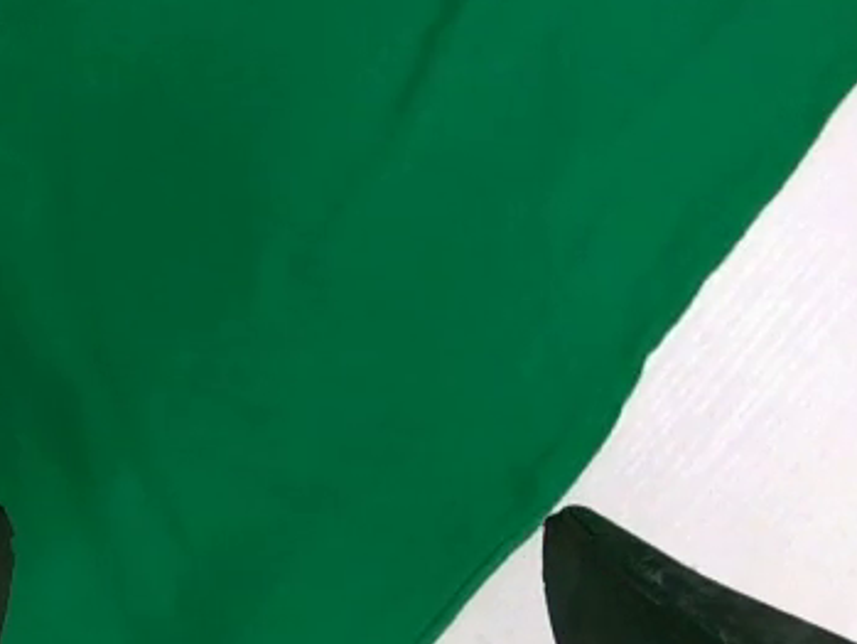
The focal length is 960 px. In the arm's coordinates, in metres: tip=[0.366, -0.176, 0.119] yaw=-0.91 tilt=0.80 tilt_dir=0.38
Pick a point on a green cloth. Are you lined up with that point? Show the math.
Green cloth: at (227, 190)
Where the gripper would land if lowered vertically: (181, 425)
Gap right in the image ~ 0.013 m
Gap up in the image ~ 0.059 m
Image right, in the arm's axes = (cos(yaw), sin(yaw)) = (cos(-0.91), sin(-0.91)) = (0.614, -0.790)
Image up, in the arm's axes = (-sin(yaw), cos(yaw)) = (0.790, 0.614)
Move = gap right * image right + gap up * image up = 0.013 * (0.614, -0.790) + 0.059 * (0.790, 0.614) = (0.055, 0.026) m
Goal = tip + move = (0.366, -0.176) + (0.055, 0.026) = (0.421, -0.150) m
Distance to move = sqrt(0.055**2 + 0.026**2) = 0.061 m
Lined up (within 0.02 m)? 0.061 >= 0.02, so no
